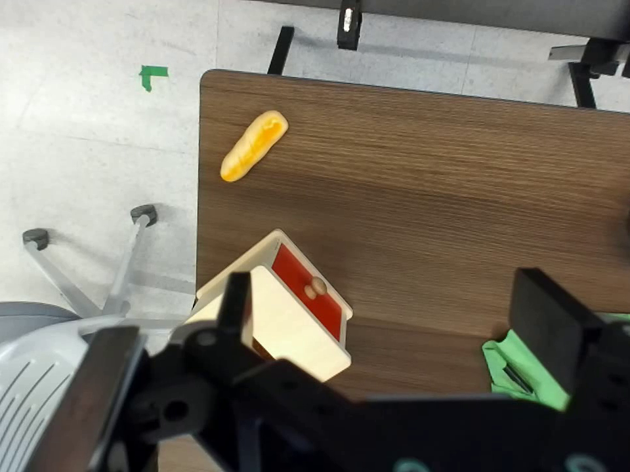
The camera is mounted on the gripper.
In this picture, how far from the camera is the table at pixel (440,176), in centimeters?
54.2 cm
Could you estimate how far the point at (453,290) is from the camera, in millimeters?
588 mm
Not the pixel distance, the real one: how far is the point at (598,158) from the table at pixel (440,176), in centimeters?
16.0 cm
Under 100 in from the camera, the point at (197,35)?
yes
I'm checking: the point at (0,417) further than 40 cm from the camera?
yes
